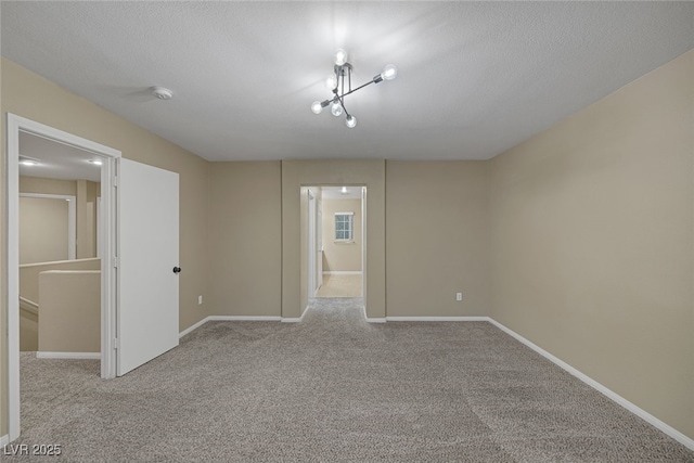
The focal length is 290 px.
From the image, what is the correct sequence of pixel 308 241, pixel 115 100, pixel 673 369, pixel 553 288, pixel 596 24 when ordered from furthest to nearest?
1. pixel 308 241
2. pixel 553 288
3. pixel 115 100
4. pixel 673 369
5. pixel 596 24

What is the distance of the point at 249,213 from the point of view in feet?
15.1

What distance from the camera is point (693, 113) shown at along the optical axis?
1.79m

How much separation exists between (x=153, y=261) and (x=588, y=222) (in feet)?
14.1

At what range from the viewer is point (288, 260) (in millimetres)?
4520

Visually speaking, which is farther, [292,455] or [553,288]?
[553,288]

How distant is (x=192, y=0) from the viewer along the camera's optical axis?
1378 mm

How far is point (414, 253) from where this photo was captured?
4.57 meters

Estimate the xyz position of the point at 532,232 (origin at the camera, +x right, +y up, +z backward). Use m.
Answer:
(2.17, -0.01, -3.39)

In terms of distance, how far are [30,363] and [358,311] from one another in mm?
4031

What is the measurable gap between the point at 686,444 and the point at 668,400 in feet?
0.77

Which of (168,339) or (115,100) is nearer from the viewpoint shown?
(115,100)

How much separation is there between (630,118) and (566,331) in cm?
194

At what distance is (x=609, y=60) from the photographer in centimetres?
185

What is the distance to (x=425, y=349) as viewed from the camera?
3381 mm

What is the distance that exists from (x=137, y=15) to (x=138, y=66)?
0.56 m

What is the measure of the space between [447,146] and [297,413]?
3.38 m

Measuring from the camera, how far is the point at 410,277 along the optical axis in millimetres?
4566

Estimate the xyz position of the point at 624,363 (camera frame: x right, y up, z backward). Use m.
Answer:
(2.14, -1.02, -2.25)

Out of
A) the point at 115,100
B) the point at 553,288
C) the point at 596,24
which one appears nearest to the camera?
the point at 596,24

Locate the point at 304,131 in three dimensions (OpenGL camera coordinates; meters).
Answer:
(-0.47, 1.10, -3.20)

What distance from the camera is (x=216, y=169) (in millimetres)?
4609
